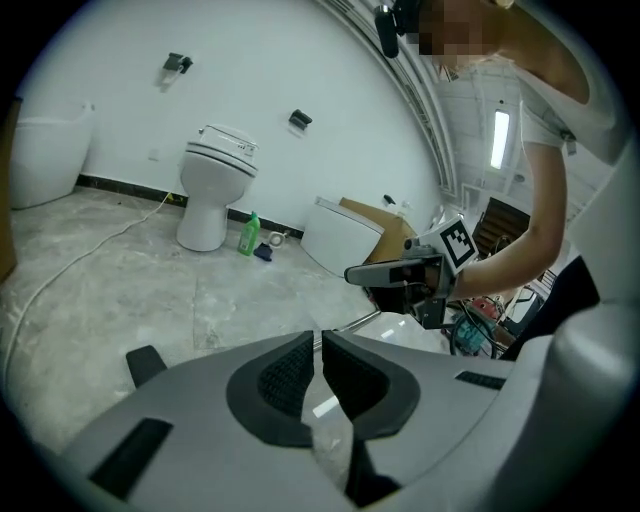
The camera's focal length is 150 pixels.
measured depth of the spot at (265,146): 110.2 centimetres.
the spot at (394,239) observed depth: 123.2 centimetres.
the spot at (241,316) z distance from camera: 42.3 centimetres.
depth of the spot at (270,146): 112.3 centimetres.
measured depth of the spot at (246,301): 49.1 centimetres.
